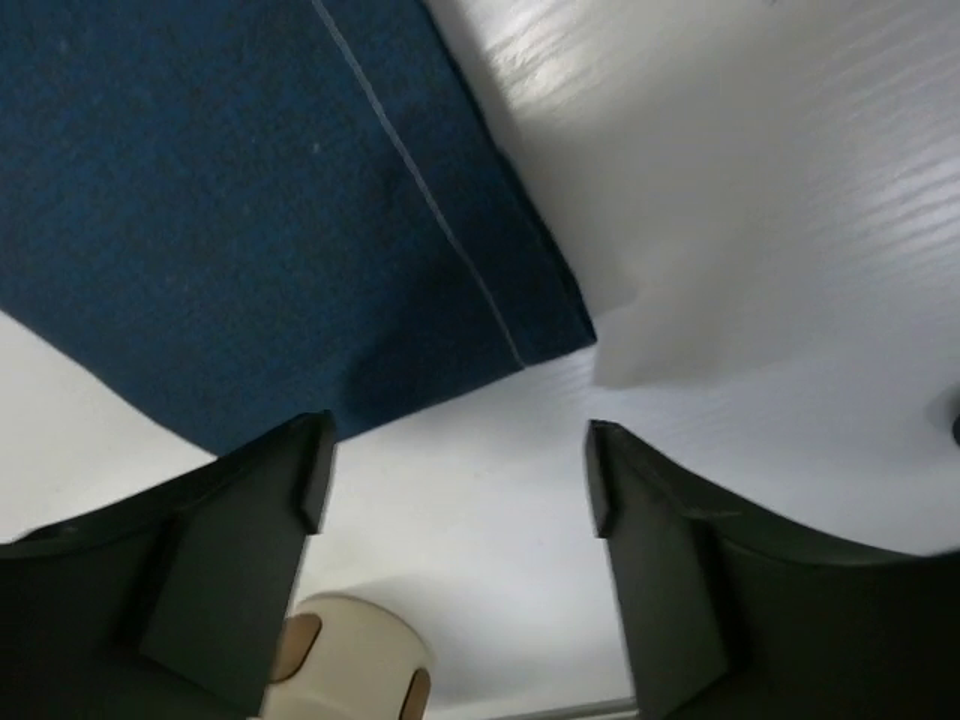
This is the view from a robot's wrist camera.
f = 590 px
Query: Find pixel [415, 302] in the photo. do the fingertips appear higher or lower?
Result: lower
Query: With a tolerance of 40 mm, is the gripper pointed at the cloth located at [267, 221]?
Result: no
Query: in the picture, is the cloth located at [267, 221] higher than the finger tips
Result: yes
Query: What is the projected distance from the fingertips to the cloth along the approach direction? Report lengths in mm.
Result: 36 mm
